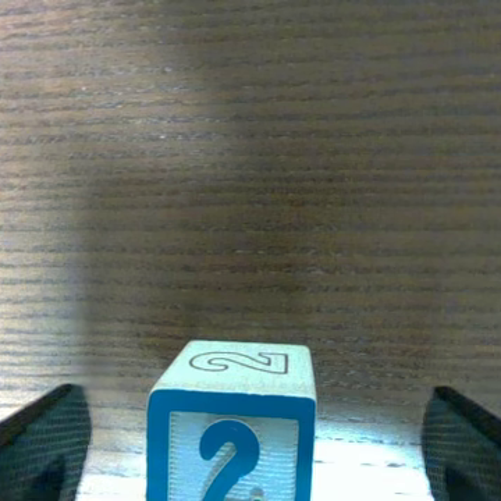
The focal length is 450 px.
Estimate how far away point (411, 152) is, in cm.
10.3
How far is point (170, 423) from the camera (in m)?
0.080
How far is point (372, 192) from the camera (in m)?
0.105
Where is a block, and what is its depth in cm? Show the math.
Location: (231, 405)
Edge pixels: (148, 420), (315, 420)
Span in the image = 315 - 148 = 167 px
True span ~ 3.0 cm
Depth = focal length * true span / span in the image = 450 * 3.0 / 167 = 8.1 cm
